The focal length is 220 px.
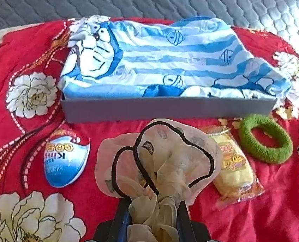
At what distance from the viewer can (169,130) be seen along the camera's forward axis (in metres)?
0.114

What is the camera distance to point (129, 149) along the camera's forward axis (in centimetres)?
11.2

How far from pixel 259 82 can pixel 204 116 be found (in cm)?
11.0

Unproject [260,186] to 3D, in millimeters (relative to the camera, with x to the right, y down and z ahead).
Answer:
(113, 65, 195)

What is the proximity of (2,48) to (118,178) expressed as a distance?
1.548 feet

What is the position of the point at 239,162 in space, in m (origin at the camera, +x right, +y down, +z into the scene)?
(0.094, 0.042, 0.211)

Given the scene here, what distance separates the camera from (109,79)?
1.105 feet

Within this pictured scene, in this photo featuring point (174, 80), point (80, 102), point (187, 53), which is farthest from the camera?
point (187, 53)

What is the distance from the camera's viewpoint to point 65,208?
7.52 inches

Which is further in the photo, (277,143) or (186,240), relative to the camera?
(277,143)

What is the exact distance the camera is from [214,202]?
0.642 feet

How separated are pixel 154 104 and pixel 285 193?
0.629ft

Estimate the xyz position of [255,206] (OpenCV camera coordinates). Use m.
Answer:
(0.113, 0.088, 0.198)

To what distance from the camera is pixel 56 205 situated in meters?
0.193

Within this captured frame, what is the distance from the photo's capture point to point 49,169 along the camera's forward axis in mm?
194

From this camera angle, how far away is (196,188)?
112 millimetres

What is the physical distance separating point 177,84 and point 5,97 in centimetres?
26.9

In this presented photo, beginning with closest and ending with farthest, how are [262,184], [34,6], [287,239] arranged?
[287,239] → [262,184] → [34,6]

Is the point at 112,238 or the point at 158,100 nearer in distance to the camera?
the point at 112,238

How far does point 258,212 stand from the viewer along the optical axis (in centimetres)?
19.4

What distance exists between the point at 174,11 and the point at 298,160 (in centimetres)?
54.7

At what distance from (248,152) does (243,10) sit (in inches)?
23.38

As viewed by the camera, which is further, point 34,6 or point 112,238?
point 34,6
